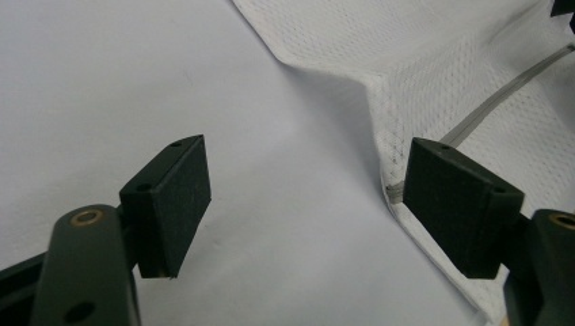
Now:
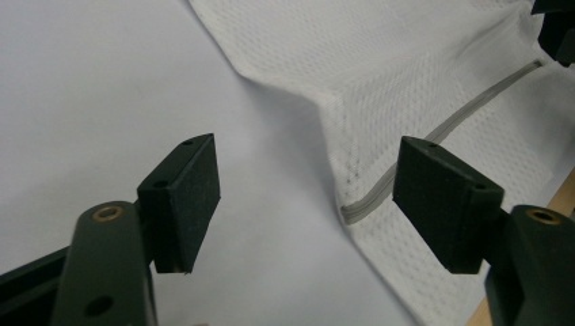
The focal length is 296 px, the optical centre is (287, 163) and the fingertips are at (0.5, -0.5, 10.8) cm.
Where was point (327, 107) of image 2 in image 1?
[374, 88]
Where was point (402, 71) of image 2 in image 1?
[437, 55]
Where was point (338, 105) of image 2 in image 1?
[384, 86]
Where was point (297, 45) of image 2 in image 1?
[332, 33]
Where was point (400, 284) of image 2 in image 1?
[447, 262]
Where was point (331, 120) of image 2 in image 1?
[378, 101]
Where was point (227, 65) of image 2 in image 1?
[267, 54]
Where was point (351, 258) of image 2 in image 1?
[396, 237]
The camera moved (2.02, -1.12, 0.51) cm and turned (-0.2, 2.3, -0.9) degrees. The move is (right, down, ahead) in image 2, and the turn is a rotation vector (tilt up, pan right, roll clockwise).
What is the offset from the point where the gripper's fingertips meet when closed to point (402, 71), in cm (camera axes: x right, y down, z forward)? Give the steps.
Match in image 1: (437, 55)
Lens distortion: small
Corrected for the turn = (437, 55) rotated by (0.2, -2.3, 0.9) degrees = (424, 58)
Parallax in x = 424 − 402 = 22 px
Pixels from centre = 424 − 287 = 137 px
Depth = (focal length × move right − pixels from centre × move ahead) / parallax = (296 × 2.02 − 137 × 0.51) / 22 = (597.92 − 69.87) / 22 = 528.05 / 22 = 24.0 cm
Right of the camera = (x − centre x) × depth / focal length = (402 − 287) × 24.0 / 296 = 9.3 cm
Down from the camera = (y − centre y) × depth / focal length = (71 − 163) × 24.0 / 296 = -7.5 cm
From the fingertips = (right, down, depth) − fingertips = (9.3, -7.5, 24.0) − (0.5, -0.5, 10.8) = (8.8, -7.0, 13.2) cm
If I closed now, would that point be between the fingertips? no
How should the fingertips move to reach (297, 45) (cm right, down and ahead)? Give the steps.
Match in image 1: (332, 33)
Lens distortion: small
Corrected for the turn = (332, 33) rotated by (0.2, -2.3, 0.9) degrees = (322, 33)
Parallax in x = 322 − 297 = 25 px
Pixels from centre = 322 − 287 = 35 px
Depth = (focal length × move right − pixels from centre × move ahead) / parallax = (296 × 2.02 − 35 × 0.51) / 25 = (597.92 − 17.85) / 25 = 580.07 / 25 = 23.2 cm
Right of the camera = (x − centre x) × depth / focal length = (297 − 287) × 23.2 / 296 = 0.8 cm
Down from the camera = (y − centre y) × depth / focal length = (45 − 163) × 23.2 / 296 = -9.2 cm
From the fingertips = (right, down, depth) − fingertips = (0.8, -9.2, 23.2) − (0.5, -0.5, 10.8) = (0.3, -8.7, 12.4) cm
If I closed now, would that point be between the fingertips? no
